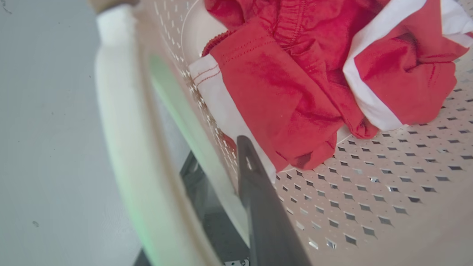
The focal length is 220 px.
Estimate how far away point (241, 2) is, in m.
0.196
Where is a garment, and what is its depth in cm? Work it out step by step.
Pixel: (336, 51)
Edges: (191, 73), (454, 73)
Size in pixels = 454 - 191 = 263 px
Real size ≈ 24.9 cm
Distance = focal length * real size / size in pixels = 220 * 24.9 / 263 = 20.8 cm
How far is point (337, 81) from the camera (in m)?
0.211
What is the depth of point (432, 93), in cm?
20.0
